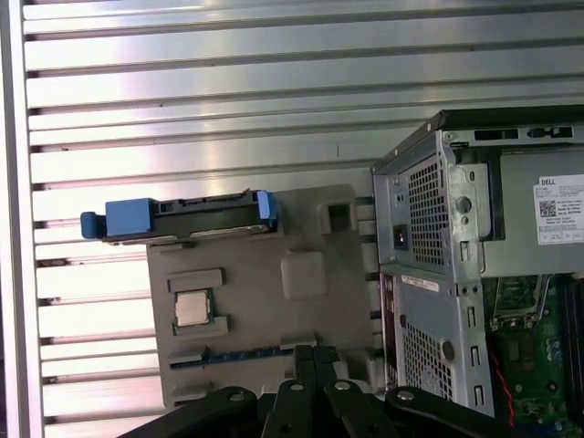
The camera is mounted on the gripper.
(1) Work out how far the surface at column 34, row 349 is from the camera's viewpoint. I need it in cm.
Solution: About 36.7 centimetres from the camera.
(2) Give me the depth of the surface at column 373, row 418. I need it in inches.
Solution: The depth is 3.7 inches.
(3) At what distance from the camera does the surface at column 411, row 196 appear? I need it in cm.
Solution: I'd estimate 31.0 centimetres.
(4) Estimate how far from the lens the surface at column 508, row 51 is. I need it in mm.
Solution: The depth is 394 millimetres.
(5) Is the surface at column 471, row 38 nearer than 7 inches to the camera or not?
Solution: No.
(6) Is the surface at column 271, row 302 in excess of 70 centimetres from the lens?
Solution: No.
